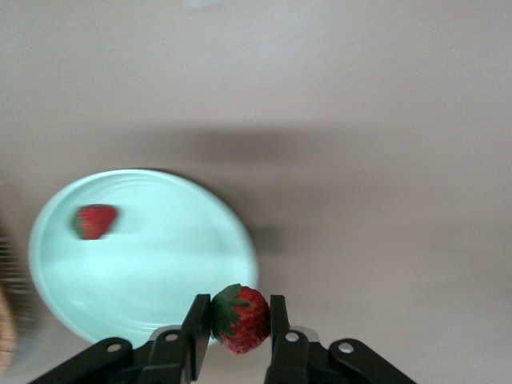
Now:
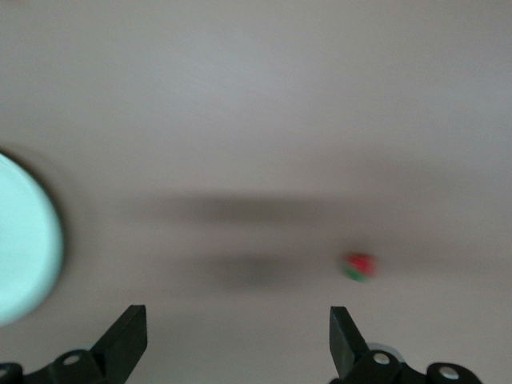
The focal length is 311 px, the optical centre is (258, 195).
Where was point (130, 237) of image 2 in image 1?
[319, 262]
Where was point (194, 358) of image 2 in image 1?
hidden
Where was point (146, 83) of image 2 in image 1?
[355, 91]
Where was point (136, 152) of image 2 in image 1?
[335, 172]
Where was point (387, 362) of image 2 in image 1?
on the gripper
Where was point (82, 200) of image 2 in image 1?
[272, 227]
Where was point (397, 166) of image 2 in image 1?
out of view
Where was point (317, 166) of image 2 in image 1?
out of view
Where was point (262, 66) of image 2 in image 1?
[498, 60]
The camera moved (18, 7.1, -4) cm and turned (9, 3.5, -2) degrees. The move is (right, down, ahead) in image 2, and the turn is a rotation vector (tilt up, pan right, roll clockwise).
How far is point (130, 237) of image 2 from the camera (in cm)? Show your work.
Match in image 1: (319, 262)
Lens distortion: small
With the camera's turn undone = (319, 262) rotated by (-9, -3.5, 2) degrees = (299, 316)
Shift in x = 299 - 130 = 169 px
Pixels from centre = 299 - 258 = 41 px
Depth = (focal length × move right - pixels from centre × move ahead) / shift = (311 × 18 - 41 × (-4)) / 169 = (5598 - (-164)) / 169 = 5762 / 169 = 34.1 cm
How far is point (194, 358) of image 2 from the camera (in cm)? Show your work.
Match in image 1: hidden, so can't triangulate
Depth by eye ≈ 37.2 cm
